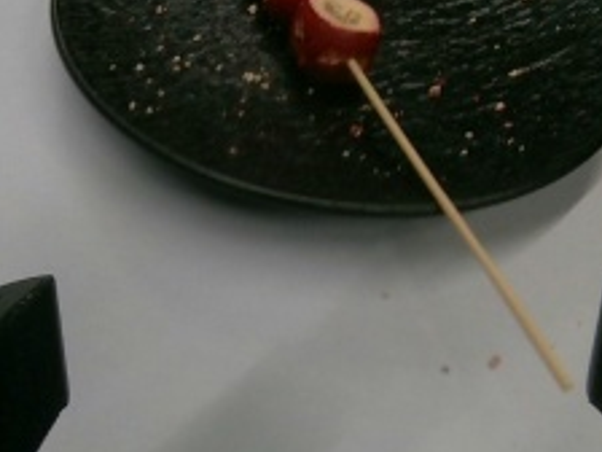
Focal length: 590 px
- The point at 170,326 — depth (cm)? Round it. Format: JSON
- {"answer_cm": 16}
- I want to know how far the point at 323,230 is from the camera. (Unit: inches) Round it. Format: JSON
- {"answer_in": 7}
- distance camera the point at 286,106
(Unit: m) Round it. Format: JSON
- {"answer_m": 0.20}
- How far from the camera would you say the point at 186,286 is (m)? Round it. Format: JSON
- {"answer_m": 0.17}
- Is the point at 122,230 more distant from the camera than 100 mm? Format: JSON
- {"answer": true}
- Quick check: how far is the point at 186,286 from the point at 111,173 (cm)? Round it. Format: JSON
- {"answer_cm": 5}
